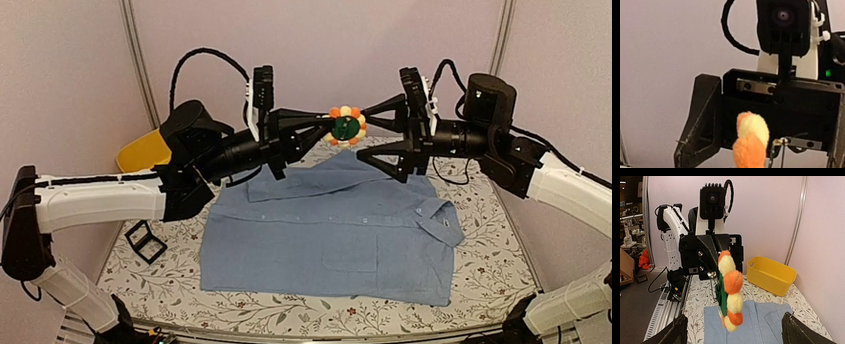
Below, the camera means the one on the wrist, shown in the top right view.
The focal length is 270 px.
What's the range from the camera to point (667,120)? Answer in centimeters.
80.2 centimeters
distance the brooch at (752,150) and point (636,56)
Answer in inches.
29.4 inches
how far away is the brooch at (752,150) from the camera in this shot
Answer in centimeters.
9.1 centimeters
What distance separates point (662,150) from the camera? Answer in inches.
33.0 inches
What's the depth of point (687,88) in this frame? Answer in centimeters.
75.8 centimeters
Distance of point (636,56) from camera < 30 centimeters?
no
